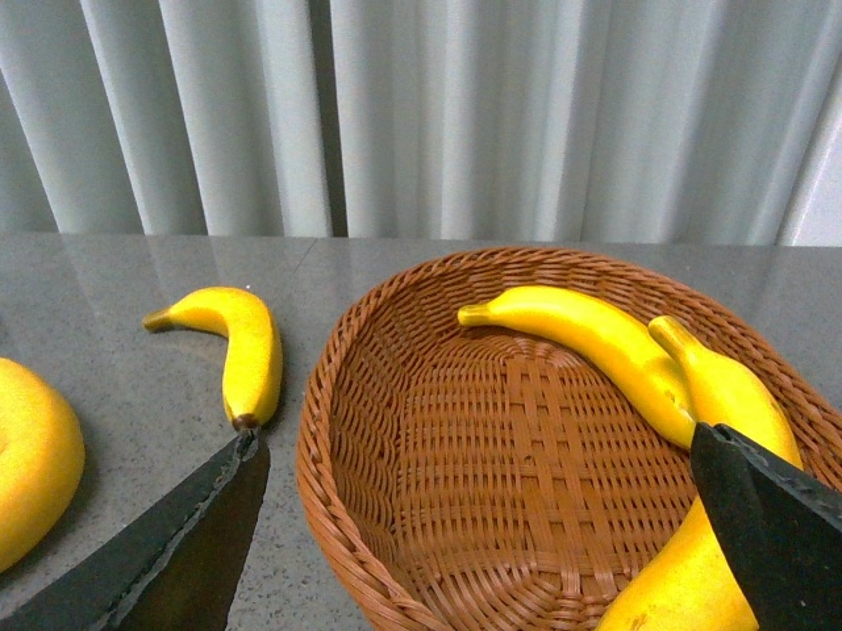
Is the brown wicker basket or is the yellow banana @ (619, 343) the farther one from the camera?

the yellow banana

